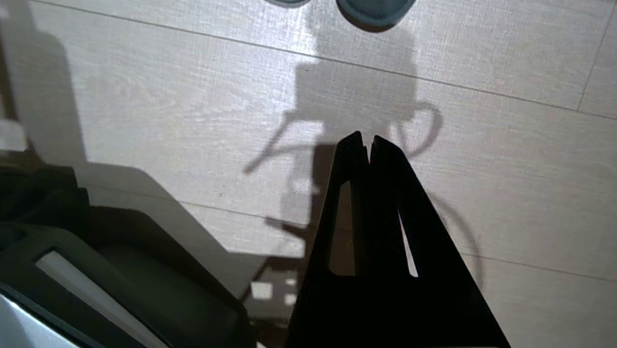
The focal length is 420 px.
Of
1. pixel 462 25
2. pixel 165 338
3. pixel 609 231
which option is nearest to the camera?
pixel 165 338

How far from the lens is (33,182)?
0.430 m

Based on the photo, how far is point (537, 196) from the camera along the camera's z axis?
0.474m

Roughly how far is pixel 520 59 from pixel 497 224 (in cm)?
19.4

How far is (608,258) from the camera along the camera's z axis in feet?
1.616

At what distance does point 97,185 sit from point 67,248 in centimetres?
20.2

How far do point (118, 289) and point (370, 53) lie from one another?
324 mm

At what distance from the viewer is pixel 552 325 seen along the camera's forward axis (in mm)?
525

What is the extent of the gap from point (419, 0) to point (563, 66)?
174 millimetres

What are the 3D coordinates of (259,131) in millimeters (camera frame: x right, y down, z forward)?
(-54, -49, 472)

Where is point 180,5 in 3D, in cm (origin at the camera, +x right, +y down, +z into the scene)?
(-13.3, -17.7, 43.7)

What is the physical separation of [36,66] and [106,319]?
31.6cm

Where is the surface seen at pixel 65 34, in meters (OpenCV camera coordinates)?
(-0.259, -0.150, 0.455)

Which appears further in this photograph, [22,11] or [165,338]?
[22,11]

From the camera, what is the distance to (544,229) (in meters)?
0.486

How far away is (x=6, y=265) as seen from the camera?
27.6 cm

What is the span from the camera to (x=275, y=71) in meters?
0.451

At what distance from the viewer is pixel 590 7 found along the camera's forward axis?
40.7cm

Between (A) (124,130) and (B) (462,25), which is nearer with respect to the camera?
(B) (462,25)

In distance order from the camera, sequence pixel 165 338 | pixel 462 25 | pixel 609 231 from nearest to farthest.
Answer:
pixel 165 338 → pixel 462 25 → pixel 609 231

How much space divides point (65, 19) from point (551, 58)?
521 mm

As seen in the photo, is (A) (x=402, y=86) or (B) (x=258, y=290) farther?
(B) (x=258, y=290)

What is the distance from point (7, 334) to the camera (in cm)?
27.4
